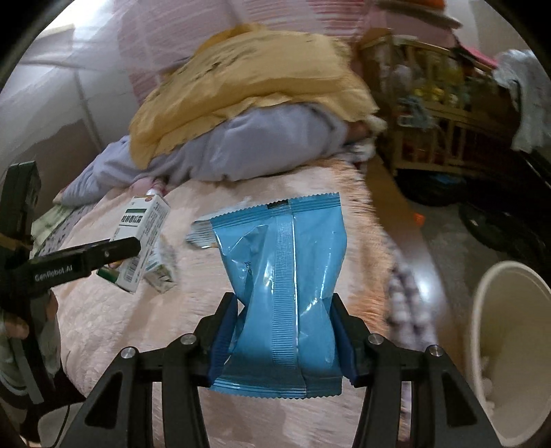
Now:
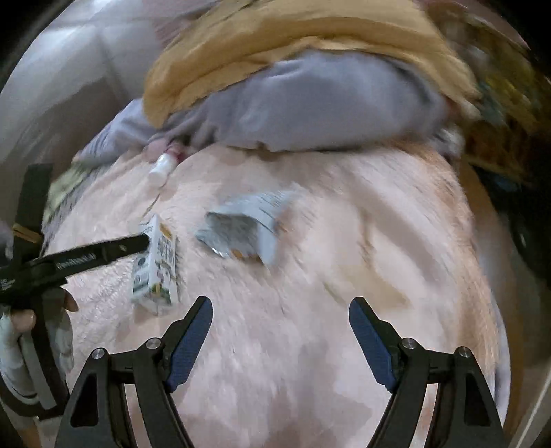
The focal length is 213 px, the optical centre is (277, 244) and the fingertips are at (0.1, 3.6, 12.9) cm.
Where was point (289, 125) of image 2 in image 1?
[242, 161]
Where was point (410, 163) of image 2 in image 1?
[324, 173]
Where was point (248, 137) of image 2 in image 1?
[216, 172]
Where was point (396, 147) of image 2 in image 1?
[316, 164]
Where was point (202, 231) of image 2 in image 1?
[189, 235]
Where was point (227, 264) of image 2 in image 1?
[210, 251]
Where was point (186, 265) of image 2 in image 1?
[180, 259]
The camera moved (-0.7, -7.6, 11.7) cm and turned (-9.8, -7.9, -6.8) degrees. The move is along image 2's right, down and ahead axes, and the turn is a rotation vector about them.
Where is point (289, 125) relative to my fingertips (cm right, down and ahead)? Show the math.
Same point in image 1: (242, 161)
Lens distortion: too large to triangulate
Estimated depth ≈ 21.7 cm
Right of the camera ≈ 1.4 cm
Down from the camera ≈ -13.7 cm
From the fingertips = (right, down, depth) − fingertips = (1.4, -13.7, 21.7) − (0.1, 3.6, 12.9) = (1.3, -17.3, 8.8) cm
Between the fingers? no
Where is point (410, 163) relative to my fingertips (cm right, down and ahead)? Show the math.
Same point in image 1: (324, 173)
Lens distortion: too large to triangulate
Estimated depth ≈ 19.3 cm
Right of the camera ≈ 15.0 cm
Down from the camera ≈ -9.1 cm
From the fingertips = (right, down, depth) − fingertips = (15.0, -9.1, 19.3) − (0.1, 3.6, 12.9) = (14.9, -12.7, 6.4) cm
Between the fingers? no
